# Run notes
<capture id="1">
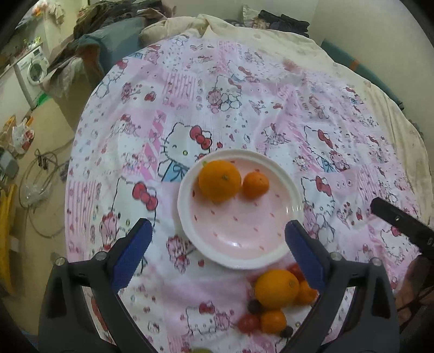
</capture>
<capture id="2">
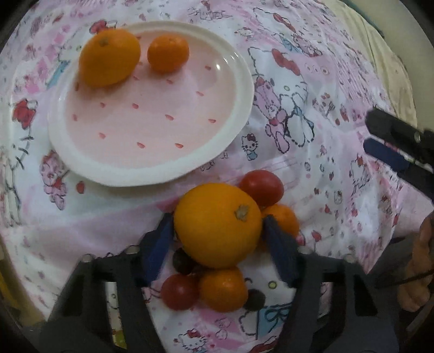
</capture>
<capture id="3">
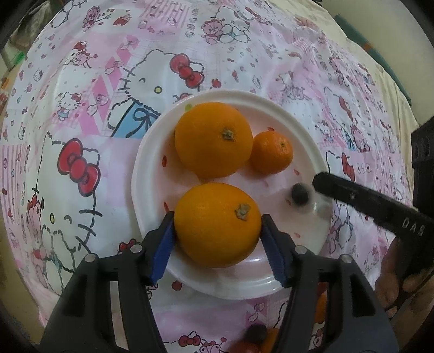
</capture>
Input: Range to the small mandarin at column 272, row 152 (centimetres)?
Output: 14.4 cm
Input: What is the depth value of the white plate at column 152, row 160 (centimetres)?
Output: 12.1 cm
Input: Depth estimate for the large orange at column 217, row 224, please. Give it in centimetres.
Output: 8.9 cm
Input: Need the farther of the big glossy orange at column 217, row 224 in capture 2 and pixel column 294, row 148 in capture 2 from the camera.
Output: pixel column 294, row 148 in capture 2
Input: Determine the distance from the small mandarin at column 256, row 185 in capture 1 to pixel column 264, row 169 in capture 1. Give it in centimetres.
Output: 5.4 cm
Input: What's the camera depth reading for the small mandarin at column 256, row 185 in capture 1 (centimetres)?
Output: 25.4 cm
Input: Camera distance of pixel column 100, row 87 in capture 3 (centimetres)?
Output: 12.2 cm
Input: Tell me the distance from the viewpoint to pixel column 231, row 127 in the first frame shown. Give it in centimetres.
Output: 32.7 cm
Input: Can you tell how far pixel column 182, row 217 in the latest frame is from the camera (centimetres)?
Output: 9.6 cm
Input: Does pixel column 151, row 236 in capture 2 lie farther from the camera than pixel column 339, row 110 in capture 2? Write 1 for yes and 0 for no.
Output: 0
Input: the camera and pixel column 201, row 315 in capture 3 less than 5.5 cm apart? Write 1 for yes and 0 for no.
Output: 0
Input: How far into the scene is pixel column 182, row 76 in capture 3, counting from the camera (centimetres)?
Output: 16.2 cm
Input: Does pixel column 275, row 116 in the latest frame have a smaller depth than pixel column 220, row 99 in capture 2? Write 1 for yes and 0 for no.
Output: 0
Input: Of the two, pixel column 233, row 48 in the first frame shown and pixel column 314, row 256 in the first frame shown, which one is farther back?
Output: pixel column 233, row 48 in the first frame shown
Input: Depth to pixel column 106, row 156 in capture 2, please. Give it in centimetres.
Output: 11.1 cm
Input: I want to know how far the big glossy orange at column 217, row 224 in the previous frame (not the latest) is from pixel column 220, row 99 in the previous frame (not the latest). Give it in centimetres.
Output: 11.4 cm
